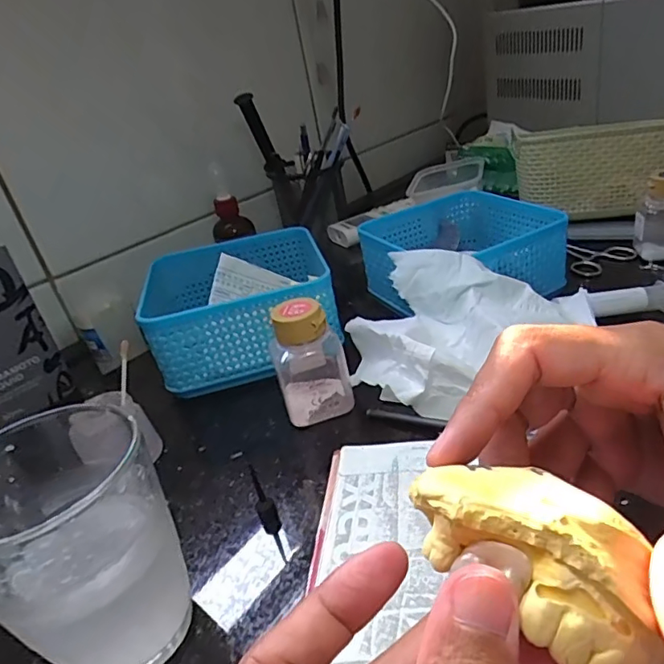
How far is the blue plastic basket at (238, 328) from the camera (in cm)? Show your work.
Endpoints: (138, 328), (332, 280)
Real size ≈ 15.8 cm
Size in the image = sqrt((332 - 138)^2 + (328 - 280)^2) = 200 px
Focal length ≈ 530 px
Distance = focal length * real size / size in the image = 530 * 15.8 / 200 = 41.9 cm
